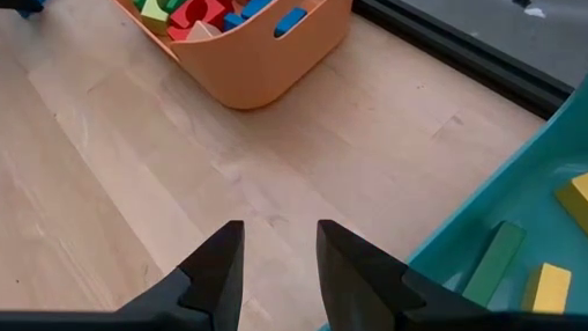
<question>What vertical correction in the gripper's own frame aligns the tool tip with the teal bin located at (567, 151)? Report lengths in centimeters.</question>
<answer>down 2.0 centimetres</answer>
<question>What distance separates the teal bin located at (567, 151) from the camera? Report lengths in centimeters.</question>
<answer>24.9 centimetres</answer>
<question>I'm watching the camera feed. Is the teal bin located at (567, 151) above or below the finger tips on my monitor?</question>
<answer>above</answer>
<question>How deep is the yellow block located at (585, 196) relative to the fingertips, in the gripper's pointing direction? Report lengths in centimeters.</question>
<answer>11.5 centimetres</answer>
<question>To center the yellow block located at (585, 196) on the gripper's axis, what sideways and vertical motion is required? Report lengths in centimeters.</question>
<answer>right 20.1 centimetres and down 4.1 centimetres</answer>
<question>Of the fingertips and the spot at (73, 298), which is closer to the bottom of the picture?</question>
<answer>the spot at (73, 298)</answer>
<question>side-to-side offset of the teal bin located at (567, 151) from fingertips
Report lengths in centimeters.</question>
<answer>right 20.6 centimetres</answer>
